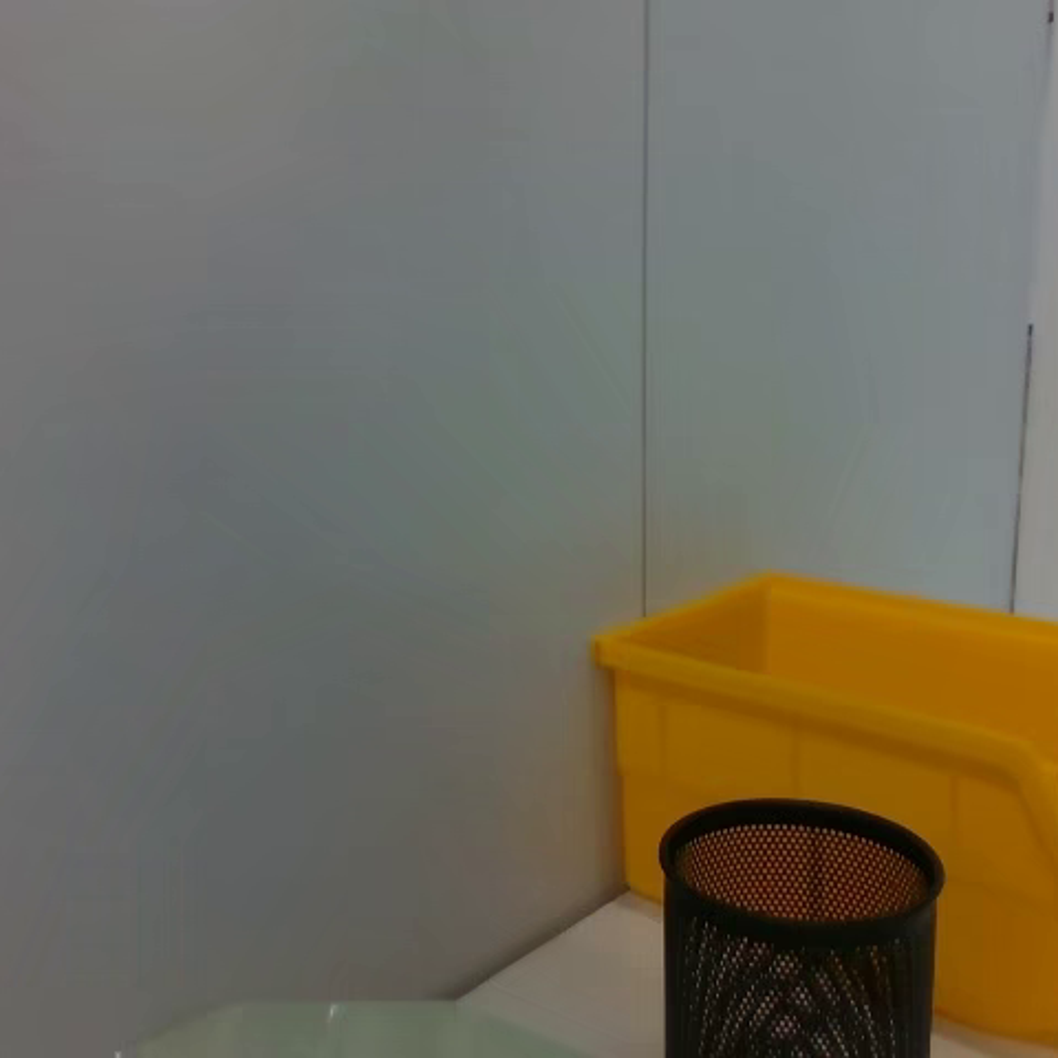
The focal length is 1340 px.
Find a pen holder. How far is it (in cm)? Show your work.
Location: (805, 935)
Endpoints: (664, 927), (935, 927)
Size in the image = 935 - 664 = 271 px
Actual size ≈ 7.6 cm
Depth = focal length · actual size / size in the image = 1340 · 7.6 / 271 = 37.6 cm
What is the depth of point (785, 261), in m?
0.634
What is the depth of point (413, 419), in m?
0.472
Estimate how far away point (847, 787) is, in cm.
49.9
